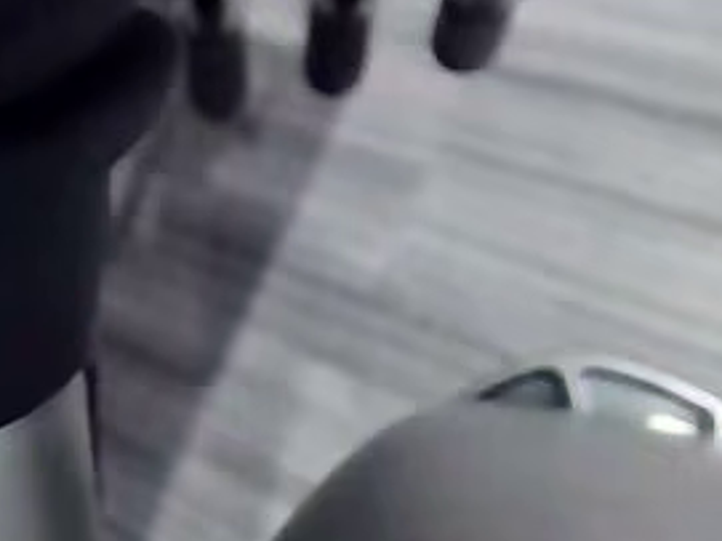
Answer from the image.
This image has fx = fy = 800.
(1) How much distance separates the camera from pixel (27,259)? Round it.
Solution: 6 cm
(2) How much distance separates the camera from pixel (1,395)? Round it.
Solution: 6 cm
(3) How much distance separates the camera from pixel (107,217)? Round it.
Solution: 7 cm
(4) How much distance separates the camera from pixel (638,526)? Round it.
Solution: 10 cm
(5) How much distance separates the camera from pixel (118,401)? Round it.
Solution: 66 cm
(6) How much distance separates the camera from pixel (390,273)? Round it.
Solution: 61 cm
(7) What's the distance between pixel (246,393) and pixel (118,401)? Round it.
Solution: 12 cm
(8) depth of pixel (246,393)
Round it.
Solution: 63 cm
